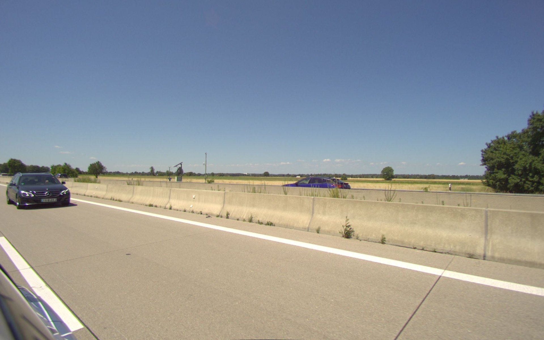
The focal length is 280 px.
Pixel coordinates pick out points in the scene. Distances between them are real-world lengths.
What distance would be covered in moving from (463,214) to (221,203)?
6745mm

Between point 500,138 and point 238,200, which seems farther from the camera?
point 500,138

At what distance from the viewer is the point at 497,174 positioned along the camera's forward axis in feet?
85.1

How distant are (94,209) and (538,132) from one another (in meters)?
35.4

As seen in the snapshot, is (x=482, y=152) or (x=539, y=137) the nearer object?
(x=539, y=137)

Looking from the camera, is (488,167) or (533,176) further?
(488,167)

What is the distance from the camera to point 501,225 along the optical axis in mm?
4706

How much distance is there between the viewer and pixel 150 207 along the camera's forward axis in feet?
40.1

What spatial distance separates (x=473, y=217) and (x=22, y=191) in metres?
18.5

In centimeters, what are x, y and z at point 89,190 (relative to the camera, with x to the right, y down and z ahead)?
(-1151, 134, 1829)

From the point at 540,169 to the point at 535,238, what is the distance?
2627 centimetres

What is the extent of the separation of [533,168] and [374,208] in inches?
1051

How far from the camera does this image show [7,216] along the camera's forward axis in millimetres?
9892

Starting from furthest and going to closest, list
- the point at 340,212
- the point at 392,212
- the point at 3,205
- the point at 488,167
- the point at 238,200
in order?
the point at 488,167, the point at 3,205, the point at 238,200, the point at 340,212, the point at 392,212

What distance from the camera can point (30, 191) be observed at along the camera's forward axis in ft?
47.0

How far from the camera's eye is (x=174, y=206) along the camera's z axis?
11150 millimetres

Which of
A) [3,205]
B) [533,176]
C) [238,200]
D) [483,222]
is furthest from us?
[533,176]

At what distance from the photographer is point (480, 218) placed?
4.90 m

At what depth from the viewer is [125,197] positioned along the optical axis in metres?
14.4

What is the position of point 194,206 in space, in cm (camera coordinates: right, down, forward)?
(-271, 133, 1042)

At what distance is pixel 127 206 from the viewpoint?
12.6 m

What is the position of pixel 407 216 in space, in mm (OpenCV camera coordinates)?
(2816, 936, 5678)

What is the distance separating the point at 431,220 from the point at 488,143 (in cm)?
2924
